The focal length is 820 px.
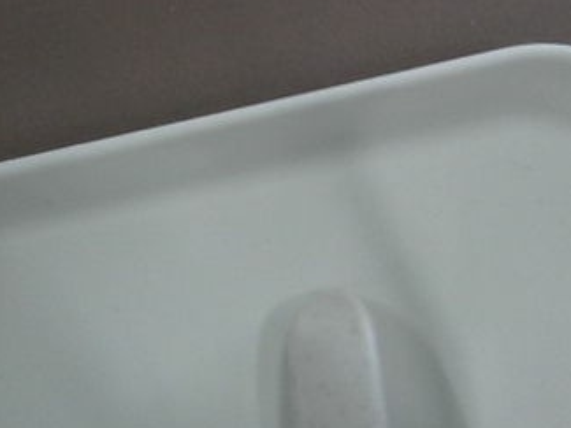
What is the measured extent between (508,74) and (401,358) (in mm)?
62

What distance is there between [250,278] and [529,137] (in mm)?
66

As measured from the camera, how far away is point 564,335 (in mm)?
166

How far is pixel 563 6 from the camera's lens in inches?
6.79

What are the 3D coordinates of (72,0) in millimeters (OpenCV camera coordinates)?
(-47, -47, 181)

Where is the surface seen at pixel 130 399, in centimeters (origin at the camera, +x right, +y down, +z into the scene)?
(-3.1, 3.7, 17.2)

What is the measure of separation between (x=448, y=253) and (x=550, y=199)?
2.4cm

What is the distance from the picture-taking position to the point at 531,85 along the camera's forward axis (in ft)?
0.54

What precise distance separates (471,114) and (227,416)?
3.14 inches

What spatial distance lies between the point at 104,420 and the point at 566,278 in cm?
9.9

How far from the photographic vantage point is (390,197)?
17.1 centimetres

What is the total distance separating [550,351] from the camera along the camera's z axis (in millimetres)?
166

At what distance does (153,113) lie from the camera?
0.584 ft

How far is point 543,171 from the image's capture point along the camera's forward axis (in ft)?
0.55

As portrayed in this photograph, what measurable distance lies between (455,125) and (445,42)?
19 mm

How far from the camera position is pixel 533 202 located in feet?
0.55

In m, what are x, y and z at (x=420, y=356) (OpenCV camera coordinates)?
(0.028, 0.029, 0.168)

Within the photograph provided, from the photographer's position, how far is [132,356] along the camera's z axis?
6.79 inches
